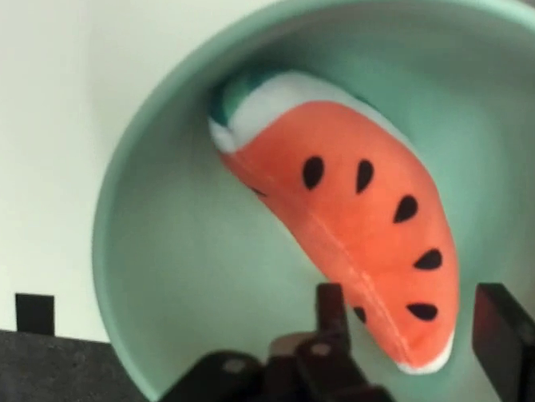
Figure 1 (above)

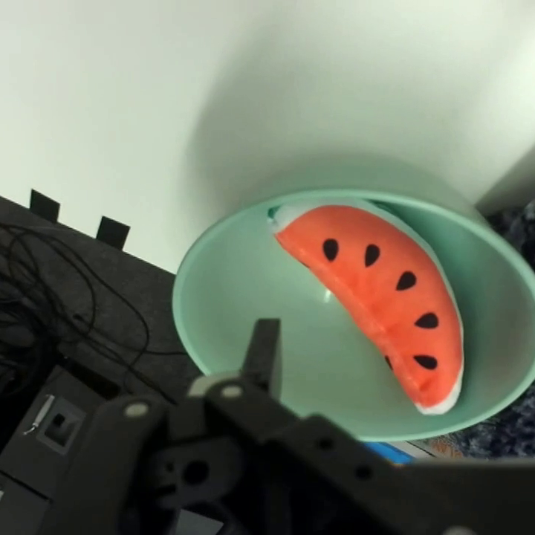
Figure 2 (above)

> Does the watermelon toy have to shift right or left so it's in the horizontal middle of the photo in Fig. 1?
left
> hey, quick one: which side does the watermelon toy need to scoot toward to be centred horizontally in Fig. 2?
left
